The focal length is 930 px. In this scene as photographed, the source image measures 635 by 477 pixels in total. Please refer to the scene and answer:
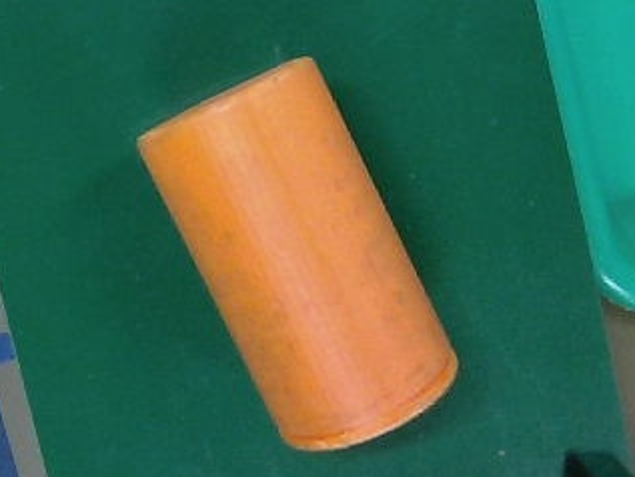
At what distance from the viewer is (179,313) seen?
237 millimetres

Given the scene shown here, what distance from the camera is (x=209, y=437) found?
244mm

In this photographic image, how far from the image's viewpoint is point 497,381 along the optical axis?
0.249m

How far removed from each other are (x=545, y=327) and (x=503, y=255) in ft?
0.070

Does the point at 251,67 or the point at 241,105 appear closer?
the point at 241,105

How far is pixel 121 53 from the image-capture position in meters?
0.222

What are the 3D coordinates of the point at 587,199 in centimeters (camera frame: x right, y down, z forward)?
(8.0, -1.2, 28.8)

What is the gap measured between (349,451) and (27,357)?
0.282 ft

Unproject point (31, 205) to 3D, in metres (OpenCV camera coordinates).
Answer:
(-0.071, -0.008, 0.226)

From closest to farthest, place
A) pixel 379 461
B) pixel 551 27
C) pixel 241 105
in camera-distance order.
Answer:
pixel 241 105 → pixel 379 461 → pixel 551 27

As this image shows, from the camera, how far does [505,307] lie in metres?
0.246

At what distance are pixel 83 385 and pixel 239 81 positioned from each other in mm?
87

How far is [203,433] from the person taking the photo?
9.59 inches

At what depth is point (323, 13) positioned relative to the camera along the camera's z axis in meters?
0.226

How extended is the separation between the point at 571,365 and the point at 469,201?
50 mm

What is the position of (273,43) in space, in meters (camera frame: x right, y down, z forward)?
(-0.011, -0.048, 0.226)

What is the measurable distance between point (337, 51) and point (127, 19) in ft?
0.172

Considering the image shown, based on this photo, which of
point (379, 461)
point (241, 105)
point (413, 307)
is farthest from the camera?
point (379, 461)

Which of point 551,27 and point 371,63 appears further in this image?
point 551,27

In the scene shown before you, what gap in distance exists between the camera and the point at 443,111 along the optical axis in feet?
0.770

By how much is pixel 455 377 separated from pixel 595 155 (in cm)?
10.4

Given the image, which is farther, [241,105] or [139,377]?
[139,377]

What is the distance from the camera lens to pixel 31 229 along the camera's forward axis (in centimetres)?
22.7
